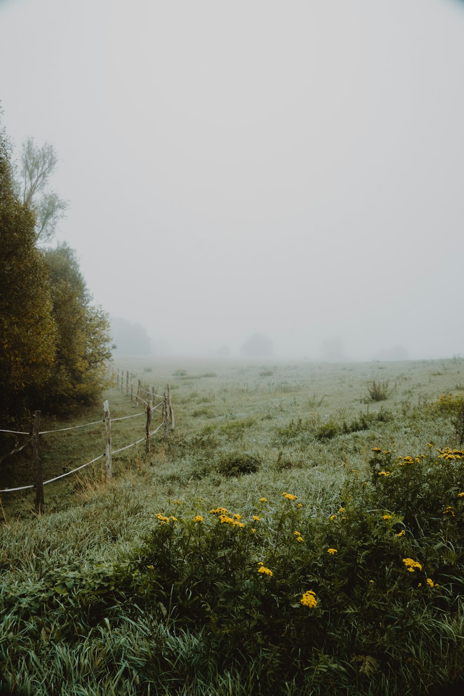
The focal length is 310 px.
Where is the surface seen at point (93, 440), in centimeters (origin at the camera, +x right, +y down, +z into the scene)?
(-578, 385, 1296)

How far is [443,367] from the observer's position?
898 inches

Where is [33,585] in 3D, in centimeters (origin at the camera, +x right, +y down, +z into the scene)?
(-207, 248, 325)

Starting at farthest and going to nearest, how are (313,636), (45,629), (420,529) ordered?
(420,529) → (45,629) → (313,636)

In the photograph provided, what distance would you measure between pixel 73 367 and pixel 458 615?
1615 centimetres

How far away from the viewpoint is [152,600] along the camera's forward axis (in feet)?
9.61

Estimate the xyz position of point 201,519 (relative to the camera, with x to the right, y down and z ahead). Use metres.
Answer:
(-0.29, 1.63, 2.96)

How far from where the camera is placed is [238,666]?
240 centimetres

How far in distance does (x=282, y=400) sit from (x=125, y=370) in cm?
3192

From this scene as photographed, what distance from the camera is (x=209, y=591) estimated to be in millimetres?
2684

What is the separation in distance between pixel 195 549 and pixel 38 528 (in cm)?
362

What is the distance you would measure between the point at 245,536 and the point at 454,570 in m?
2.04

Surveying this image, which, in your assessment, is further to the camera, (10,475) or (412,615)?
(10,475)

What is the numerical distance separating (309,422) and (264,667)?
835 centimetres

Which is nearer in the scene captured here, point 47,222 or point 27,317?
point 27,317

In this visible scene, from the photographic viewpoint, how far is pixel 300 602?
7.93ft

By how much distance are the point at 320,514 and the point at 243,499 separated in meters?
1.50

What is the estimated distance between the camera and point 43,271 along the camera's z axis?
9.94m

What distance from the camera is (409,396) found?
1272 centimetres

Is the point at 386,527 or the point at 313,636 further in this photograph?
the point at 386,527

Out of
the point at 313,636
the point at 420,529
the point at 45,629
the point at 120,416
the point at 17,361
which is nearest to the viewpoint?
the point at 313,636

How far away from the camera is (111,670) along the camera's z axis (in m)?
2.47

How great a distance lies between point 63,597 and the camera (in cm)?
317
